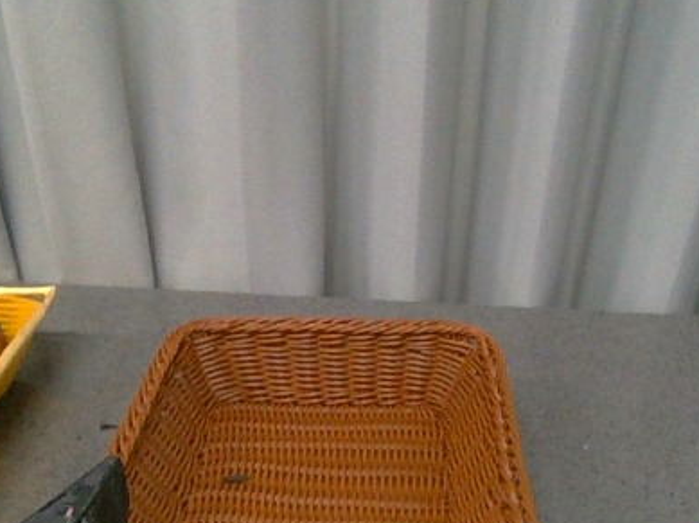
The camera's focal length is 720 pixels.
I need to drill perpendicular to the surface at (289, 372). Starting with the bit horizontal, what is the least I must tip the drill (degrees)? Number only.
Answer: 19
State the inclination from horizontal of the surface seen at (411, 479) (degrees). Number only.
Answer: 0
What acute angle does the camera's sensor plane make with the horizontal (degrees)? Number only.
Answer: 64
